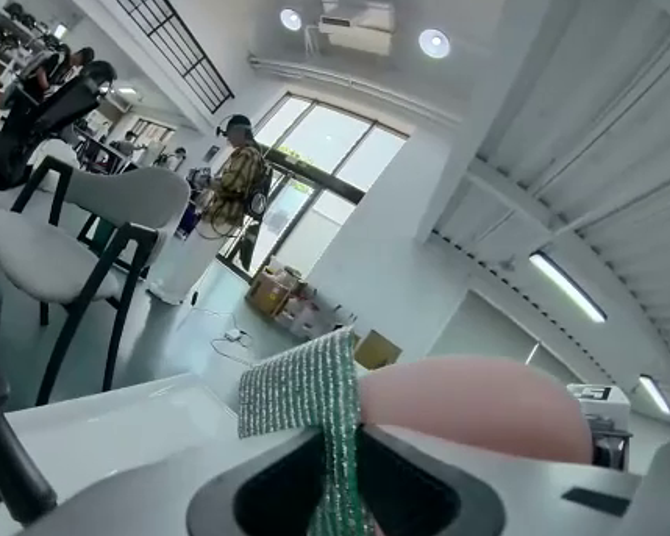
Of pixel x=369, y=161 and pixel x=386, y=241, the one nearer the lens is pixel x=386, y=241.
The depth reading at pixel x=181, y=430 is twenty-four centimetres.
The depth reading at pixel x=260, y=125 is five hundred centimetres.
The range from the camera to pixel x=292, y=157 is four hundred seventy-nine centimetres.
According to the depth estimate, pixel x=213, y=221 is one hundred fifty-six centimetres from the camera.
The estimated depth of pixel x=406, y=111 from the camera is four hundred twenty-nine centimetres.
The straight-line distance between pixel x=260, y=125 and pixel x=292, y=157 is one hundred twenty-seven centimetres.
